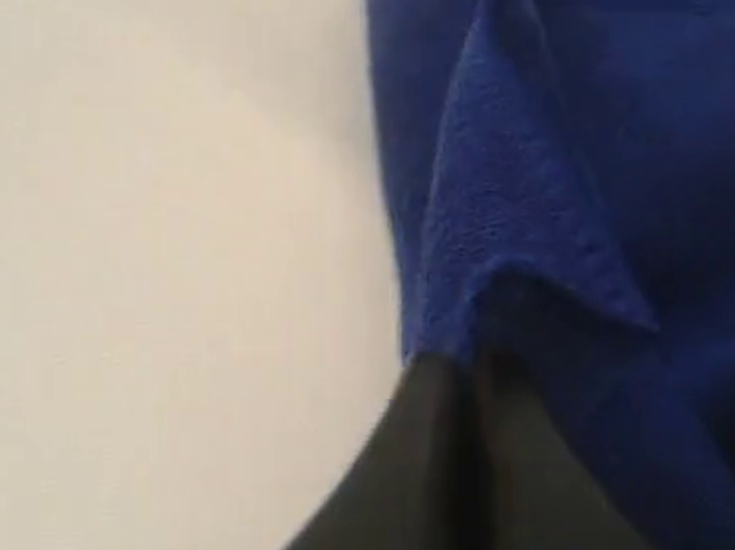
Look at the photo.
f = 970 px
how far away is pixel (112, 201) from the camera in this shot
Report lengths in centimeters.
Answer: 29.8 cm
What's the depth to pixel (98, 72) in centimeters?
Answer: 30.3 cm
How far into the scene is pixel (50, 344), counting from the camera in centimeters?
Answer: 29.8 cm
